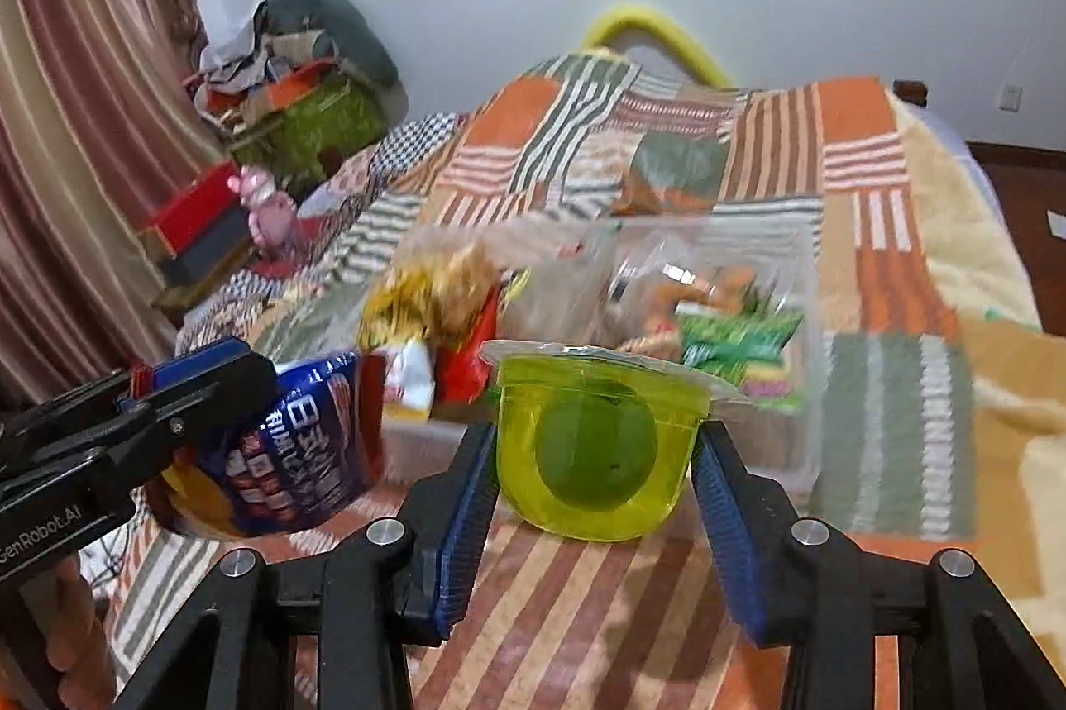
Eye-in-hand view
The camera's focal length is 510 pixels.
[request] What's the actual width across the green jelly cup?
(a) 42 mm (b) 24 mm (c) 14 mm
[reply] a
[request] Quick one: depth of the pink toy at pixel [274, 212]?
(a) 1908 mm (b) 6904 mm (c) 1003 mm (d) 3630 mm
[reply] c
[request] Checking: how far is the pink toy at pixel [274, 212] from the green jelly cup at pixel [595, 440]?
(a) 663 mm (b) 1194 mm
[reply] b
